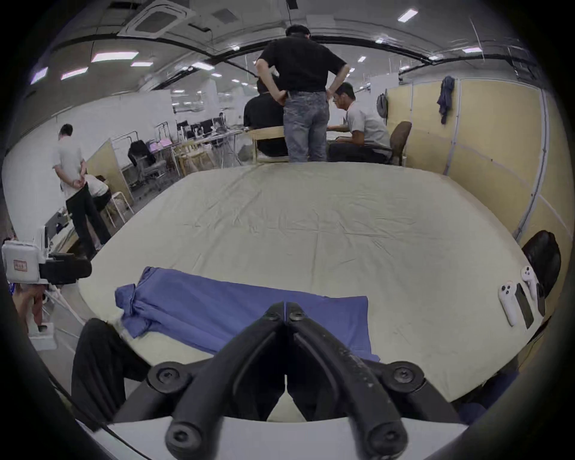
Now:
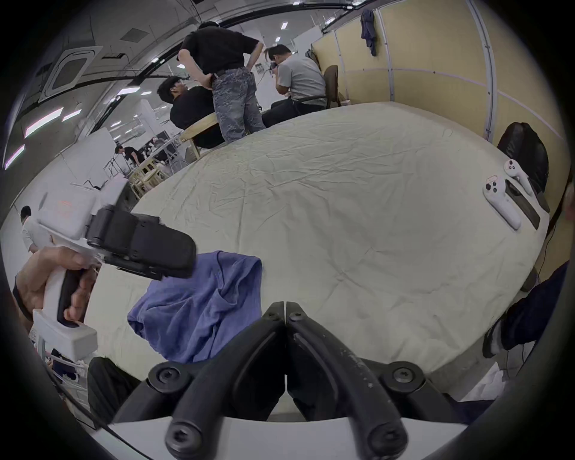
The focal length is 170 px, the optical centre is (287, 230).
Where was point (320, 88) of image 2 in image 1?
[387, 139]
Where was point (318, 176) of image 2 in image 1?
[385, 239]
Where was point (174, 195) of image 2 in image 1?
[231, 191]
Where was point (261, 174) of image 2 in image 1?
[333, 215]
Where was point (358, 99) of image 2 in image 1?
[415, 158]
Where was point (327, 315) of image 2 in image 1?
[378, 356]
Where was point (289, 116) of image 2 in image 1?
[353, 154]
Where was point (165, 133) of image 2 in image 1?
[221, 119]
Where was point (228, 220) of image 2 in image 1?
[300, 249]
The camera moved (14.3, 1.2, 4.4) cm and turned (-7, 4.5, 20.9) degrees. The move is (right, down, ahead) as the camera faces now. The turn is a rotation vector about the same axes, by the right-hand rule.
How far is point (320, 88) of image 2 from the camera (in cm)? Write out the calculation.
Match in image 1: (387, 139)
Lens distortion: too large to triangulate
Depth ≈ 107.0 cm
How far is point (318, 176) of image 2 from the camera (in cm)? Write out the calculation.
Match in image 1: (385, 239)
Lens distortion: too large to triangulate
Depth ≈ 38.4 cm
